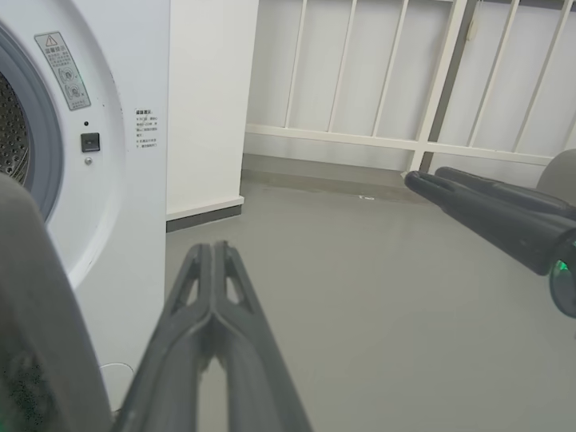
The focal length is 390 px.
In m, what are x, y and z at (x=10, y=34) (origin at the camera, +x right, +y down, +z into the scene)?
(-0.272, -0.182, 0.348)

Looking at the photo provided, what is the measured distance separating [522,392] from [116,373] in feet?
2.723

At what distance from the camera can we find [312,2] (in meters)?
1.667

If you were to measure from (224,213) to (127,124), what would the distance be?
0.992 metres

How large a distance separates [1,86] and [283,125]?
1.568 metres

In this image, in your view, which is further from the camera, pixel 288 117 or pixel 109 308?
pixel 288 117

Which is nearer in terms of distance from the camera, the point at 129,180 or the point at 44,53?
the point at 44,53

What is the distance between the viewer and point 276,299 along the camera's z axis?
102.8 cm

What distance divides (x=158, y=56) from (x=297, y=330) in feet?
2.271

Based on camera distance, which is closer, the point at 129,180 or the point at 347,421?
the point at 129,180

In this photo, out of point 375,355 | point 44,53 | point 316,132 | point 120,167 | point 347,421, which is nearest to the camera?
point 44,53

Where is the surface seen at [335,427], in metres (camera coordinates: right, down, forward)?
(0.086, 0.382, 0.711)

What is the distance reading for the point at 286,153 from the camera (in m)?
1.988

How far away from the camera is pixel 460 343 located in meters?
0.994

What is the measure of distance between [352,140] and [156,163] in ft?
4.791

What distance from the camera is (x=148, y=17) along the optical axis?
1.377 feet

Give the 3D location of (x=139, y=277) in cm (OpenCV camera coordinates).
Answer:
(-21.6, 9.0, 54.3)

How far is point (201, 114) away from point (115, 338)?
82.5 cm

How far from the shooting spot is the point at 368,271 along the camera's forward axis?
4.064 feet

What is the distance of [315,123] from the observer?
189.7 centimetres

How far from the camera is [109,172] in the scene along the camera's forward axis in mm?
467

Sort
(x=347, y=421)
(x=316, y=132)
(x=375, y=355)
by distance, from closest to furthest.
1. (x=347, y=421)
2. (x=375, y=355)
3. (x=316, y=132)

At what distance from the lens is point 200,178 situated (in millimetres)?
1302
